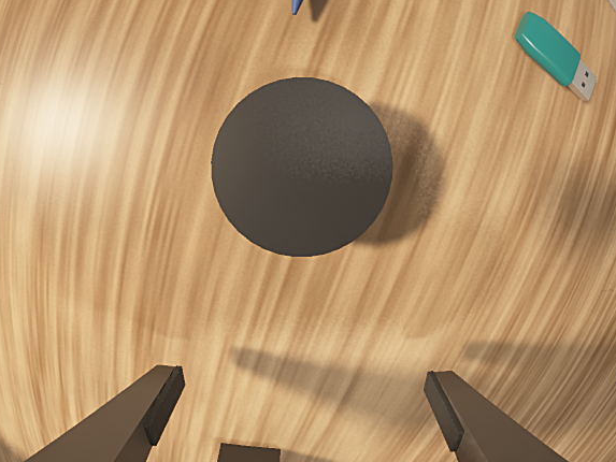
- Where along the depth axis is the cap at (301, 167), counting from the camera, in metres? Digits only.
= 0.080
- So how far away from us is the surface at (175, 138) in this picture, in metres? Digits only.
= 0.100
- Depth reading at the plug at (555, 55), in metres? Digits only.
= 0.089
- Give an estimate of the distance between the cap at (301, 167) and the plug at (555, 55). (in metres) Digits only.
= 0.100
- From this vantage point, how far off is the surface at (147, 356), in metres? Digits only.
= 0.119
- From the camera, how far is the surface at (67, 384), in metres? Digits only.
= 0.123
